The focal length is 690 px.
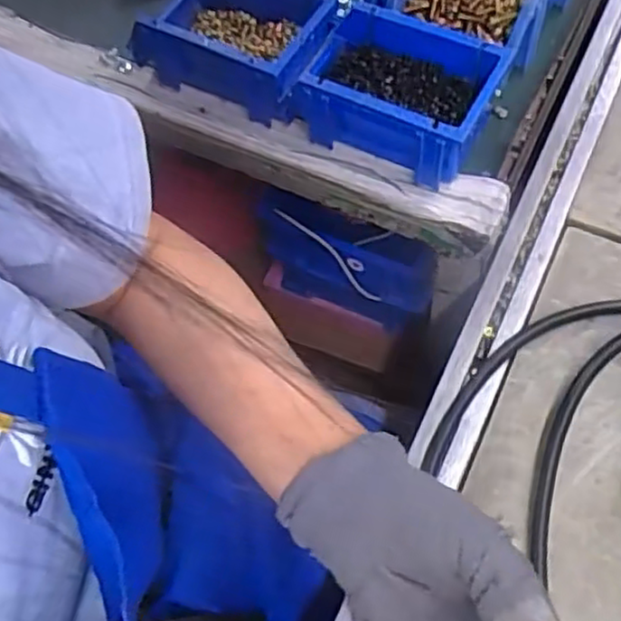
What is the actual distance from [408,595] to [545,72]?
45.6 cm

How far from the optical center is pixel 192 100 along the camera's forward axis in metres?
0.607

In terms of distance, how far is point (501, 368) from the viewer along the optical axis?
497 millimetres

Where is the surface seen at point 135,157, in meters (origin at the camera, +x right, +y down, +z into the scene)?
(-0.087, -0.077, 0.346)

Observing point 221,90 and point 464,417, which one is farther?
point 221,90

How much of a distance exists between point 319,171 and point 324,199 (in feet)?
0.096

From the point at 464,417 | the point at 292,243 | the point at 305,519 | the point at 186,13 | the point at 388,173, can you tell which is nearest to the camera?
the point at 305,519

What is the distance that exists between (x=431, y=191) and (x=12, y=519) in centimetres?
38.2

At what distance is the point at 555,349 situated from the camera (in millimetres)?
500

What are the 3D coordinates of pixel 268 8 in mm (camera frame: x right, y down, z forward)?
(-36, -263, 589)

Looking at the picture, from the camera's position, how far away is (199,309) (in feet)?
1.244

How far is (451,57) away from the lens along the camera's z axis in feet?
1.753

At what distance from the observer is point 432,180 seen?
54.0 cm

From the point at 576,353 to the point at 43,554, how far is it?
37.1 cm

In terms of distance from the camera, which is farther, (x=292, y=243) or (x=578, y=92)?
(x=292, y=243)

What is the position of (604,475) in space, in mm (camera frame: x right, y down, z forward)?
(197, 110, 461)

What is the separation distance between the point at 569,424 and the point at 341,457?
22.3 cm

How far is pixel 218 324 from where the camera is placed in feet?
1.235

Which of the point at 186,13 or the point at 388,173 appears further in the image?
the point at 186,13

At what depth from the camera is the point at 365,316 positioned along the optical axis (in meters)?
0.860

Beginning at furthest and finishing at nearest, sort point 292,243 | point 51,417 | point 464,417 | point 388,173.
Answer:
point 292,243 > point 388,173 > point 464,417 > point 51,417

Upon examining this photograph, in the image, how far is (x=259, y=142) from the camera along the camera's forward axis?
0.577 metres

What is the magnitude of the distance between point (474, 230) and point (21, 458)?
14.27 inches
